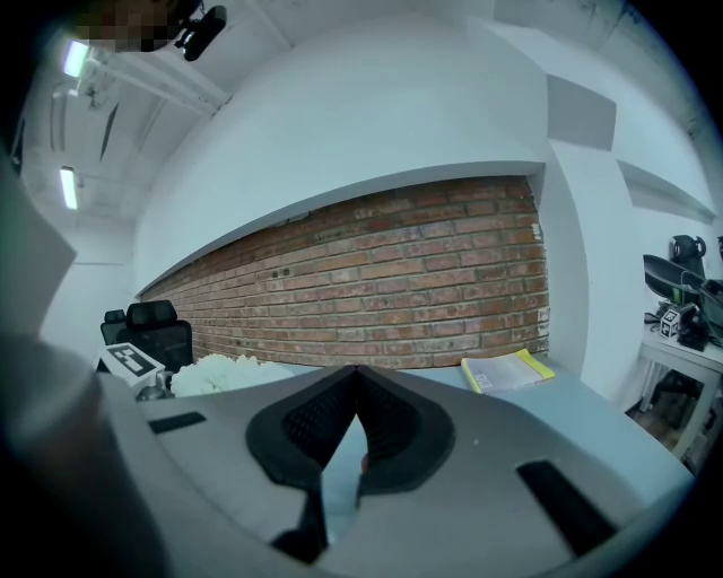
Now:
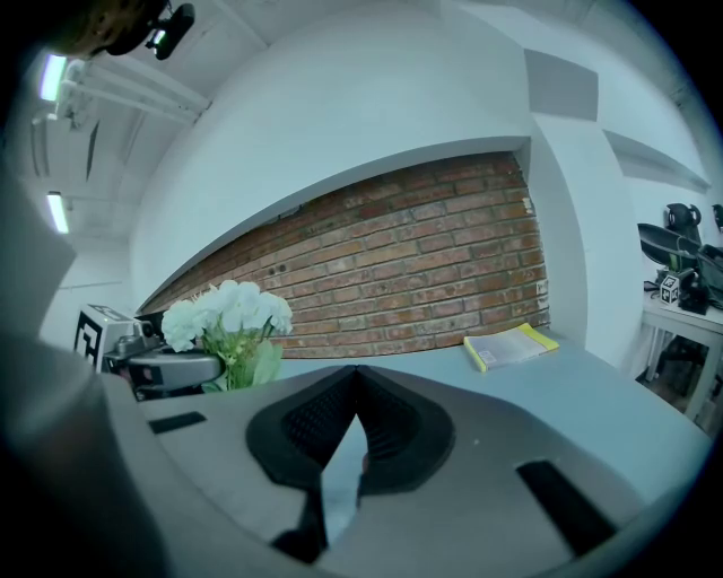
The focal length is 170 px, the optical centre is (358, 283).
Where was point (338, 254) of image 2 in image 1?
[343, 264]
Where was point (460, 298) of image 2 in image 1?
[461, 319]
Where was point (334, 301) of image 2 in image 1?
[335, 311]
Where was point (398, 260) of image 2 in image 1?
[402, 276]
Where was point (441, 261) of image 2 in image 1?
[445, 281]
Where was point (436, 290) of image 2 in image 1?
[438, 309]
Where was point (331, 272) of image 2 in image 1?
[335, 281]
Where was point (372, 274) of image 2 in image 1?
[375, 288]
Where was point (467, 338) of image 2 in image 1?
[464, 359]
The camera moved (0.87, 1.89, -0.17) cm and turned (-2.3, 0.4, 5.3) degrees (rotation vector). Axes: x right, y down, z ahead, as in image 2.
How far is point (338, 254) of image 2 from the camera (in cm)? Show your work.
Match in image 1: (343, 264)
Lens distortion: small
With the camera's turn undone = (343, 264) rotated by (2.3, -0.4, -5.3) degrees = (340, 259)
Parallax in y = 259 − 254 = 5 px, too small to triangulate
Estimated depth ≈ 66.2 cm
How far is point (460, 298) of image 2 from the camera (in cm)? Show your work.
Match in image 1: (461, 319)
Lens distortion: too large to triangulate
Estimated depth ≈ 54.6 cm
